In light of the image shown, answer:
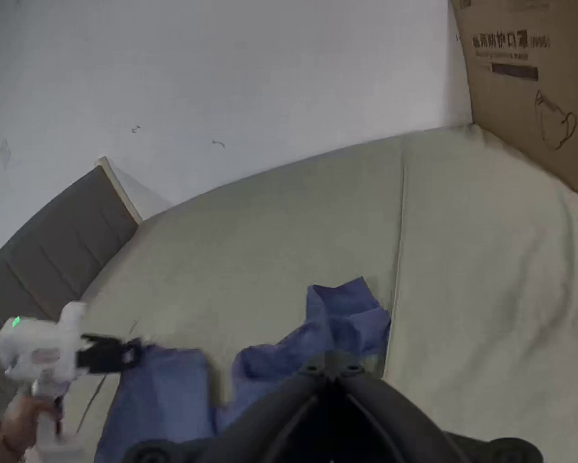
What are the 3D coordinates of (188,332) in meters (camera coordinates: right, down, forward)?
(-0.167, 0.159, 0.383)

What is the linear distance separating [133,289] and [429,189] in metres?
0.736

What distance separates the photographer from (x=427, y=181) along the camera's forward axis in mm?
480

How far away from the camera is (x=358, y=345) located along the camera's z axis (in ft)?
0.803

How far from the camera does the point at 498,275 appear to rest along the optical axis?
24.0cm

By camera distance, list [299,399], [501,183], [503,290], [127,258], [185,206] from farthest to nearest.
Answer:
[185,206]
[127,258]
[501,183]
[503,290]
[299,399]

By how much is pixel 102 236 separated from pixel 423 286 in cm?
119.3

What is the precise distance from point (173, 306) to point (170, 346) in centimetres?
10.4

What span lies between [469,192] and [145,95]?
1137mm

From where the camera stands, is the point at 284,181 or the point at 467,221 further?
the point at 284,181

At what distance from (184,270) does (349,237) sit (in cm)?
37.5

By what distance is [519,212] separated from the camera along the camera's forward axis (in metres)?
0.303

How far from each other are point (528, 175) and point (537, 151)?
11.1 centimetres

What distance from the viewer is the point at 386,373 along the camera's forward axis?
0.215m

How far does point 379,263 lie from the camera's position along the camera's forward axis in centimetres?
34.4

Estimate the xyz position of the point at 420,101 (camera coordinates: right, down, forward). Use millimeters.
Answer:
(429, -452, 740)

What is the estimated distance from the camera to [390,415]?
0.058 meters

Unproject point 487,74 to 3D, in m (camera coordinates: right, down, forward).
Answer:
(0.548, -0.476, 0.513)

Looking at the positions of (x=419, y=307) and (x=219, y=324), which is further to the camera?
(x=219, y=324)

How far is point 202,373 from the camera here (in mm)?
284

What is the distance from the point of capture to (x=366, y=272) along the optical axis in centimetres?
34.0

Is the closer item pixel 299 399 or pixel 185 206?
pixel 299 399

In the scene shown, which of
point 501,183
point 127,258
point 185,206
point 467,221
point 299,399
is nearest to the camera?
point 299,399
